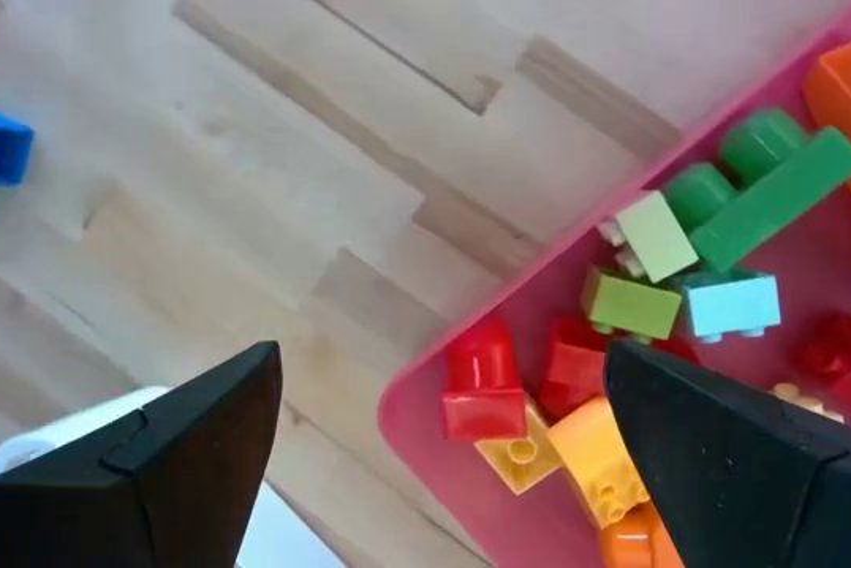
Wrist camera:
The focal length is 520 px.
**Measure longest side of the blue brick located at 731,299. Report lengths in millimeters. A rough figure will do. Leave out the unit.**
34

